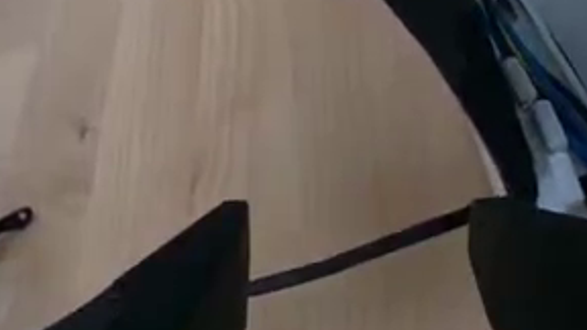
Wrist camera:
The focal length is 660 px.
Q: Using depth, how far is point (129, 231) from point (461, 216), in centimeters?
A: ~11.9 cm
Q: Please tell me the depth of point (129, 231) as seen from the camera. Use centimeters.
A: ~24.5 cm
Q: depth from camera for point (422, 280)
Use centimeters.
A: ~19.8 cm
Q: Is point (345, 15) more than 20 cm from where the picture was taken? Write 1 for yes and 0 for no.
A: 1
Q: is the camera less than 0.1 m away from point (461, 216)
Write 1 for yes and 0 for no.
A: 0
